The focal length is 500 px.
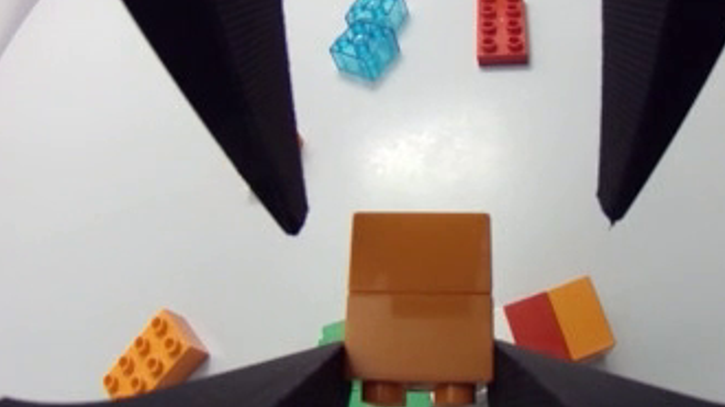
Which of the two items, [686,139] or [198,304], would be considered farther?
[198,304]

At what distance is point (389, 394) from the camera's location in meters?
0.105

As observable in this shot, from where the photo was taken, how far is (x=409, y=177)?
272 mm

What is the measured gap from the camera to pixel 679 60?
6.9 cm

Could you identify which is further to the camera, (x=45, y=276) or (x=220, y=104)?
(x=45, y=276)

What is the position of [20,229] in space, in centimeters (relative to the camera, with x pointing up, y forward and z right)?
(-2.0, 37.2, -30.9)

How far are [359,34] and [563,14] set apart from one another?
0.137m

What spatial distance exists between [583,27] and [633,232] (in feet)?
0.481

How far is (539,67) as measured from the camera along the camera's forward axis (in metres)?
0.281

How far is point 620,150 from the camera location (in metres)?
0.088

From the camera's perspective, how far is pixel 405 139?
284mm

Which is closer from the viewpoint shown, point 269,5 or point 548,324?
point 269,5

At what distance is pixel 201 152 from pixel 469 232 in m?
0.260

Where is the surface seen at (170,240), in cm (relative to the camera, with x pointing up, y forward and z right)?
(-2.3, 30.5, -12.4)

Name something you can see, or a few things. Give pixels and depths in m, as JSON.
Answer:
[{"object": "orange plastic brick", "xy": [420, 280], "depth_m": 0.111}]

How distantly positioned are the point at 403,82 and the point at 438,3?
0.077 meters

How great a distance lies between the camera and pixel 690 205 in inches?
8.40

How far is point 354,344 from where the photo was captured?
0.107 metres
